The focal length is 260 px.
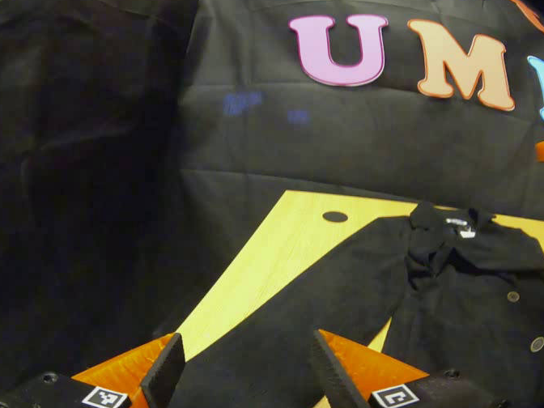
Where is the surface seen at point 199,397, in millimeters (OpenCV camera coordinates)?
(-54, 178, 145)

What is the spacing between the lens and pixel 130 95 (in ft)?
1.567

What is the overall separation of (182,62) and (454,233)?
2.976 feet

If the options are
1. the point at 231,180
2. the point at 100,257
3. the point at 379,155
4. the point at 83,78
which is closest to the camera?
the point at 83,78

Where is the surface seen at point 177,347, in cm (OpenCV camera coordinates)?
(-5.1, 9.0, 11.4)

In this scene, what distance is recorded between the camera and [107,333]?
1.410 feet

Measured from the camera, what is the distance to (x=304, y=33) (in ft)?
2.069

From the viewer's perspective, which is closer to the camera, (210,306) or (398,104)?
(210,306)

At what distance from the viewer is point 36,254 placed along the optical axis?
27.2 centimetres

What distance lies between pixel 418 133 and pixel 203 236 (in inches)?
33.17

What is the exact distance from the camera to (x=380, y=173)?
2.261ft

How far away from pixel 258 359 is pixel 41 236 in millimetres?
387

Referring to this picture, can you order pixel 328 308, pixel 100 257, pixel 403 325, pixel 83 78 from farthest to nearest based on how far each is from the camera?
pixel 100 257 → pixel 83 78 → pixel 328 308 → pixel 403 325

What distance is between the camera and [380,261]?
1.057ft

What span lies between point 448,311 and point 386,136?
0.571 meters

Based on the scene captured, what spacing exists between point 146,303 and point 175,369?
2.103 ft

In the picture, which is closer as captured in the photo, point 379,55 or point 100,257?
point 100,257

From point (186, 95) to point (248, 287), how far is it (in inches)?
29.66

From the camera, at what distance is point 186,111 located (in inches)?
30.72

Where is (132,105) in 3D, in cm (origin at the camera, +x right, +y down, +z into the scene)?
(-31.7, -26.7, 49.2)

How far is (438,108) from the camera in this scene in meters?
0.556

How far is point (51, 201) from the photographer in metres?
0.307

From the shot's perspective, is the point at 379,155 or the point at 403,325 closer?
the point at 403,325
